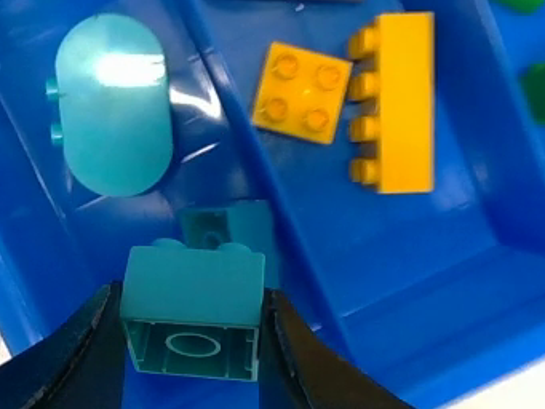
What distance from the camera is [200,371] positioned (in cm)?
15.0

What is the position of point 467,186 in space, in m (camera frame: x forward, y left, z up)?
(0.267, -0.080, 0.007)

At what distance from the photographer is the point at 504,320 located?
0.21 m

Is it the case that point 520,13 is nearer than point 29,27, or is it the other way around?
point 29,27

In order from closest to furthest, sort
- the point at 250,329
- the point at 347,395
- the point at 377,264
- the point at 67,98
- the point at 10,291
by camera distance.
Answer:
the point at 347,395
the point at 250,329
the point at 10,291
the point at 67,98
the point at 377,264

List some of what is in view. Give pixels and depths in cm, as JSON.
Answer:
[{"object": "teal brick", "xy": [194, 313], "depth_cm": 13.2}]

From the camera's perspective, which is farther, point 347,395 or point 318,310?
point 318,310

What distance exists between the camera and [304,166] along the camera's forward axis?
0.844 ft

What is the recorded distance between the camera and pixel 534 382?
28.8 centimetres

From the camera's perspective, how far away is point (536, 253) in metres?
0.24

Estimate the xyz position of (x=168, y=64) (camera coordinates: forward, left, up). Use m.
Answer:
(0.248, 0.041, 0.055)

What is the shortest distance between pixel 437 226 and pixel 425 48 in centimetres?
7.6

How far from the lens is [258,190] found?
0.25m

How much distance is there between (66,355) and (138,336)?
0.147 ft

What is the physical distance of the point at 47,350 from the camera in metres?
0.10

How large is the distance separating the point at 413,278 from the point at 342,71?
91 millimetres

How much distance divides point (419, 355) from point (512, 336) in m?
0.03

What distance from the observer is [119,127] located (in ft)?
0.71
